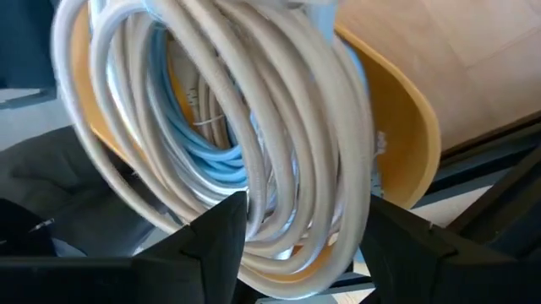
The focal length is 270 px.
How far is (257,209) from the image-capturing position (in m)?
0.100

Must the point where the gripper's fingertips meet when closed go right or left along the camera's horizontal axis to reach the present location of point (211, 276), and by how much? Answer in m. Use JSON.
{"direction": "left", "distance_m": 0.025}

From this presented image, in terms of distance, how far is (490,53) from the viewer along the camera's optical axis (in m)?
0.124

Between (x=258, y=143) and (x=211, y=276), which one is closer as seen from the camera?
(x=211, y=276)

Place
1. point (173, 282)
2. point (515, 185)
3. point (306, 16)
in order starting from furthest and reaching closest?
point (515, 185)
point (306, 16)
point (173, 282)

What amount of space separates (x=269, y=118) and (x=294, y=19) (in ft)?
0.090

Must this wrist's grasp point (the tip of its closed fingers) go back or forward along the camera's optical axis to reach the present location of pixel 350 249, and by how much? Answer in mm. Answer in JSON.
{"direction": "back", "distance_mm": 25}

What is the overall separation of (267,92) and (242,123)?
0.014 metres

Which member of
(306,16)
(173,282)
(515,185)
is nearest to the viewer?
(173,282)

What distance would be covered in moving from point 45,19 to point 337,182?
1226 mm

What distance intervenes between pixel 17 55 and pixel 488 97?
4.663 ft

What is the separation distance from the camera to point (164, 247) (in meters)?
0.062

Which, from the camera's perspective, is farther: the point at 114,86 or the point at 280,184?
the point at 114,86

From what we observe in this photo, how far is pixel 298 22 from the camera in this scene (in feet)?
0.239

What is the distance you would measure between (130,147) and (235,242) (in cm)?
10.3

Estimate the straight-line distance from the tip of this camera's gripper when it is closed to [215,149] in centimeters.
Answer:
6.3

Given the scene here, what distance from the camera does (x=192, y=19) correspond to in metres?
0.080

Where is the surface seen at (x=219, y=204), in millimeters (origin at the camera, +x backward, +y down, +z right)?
(-88, 16, -17)

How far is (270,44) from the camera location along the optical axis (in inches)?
2.93

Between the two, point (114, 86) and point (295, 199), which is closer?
point (295, 199)

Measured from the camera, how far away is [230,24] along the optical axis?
0.078m

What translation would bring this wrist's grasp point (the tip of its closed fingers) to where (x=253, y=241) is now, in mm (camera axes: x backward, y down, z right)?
(-4, 18, -18)

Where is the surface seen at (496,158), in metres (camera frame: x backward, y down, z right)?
(-0.136, 0.002, 0.113)

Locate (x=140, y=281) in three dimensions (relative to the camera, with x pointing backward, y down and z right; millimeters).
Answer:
(-36, 17, -18)

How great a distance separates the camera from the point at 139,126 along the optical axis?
14.8cm

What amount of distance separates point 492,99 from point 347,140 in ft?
0.350

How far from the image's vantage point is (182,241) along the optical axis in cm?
6.4
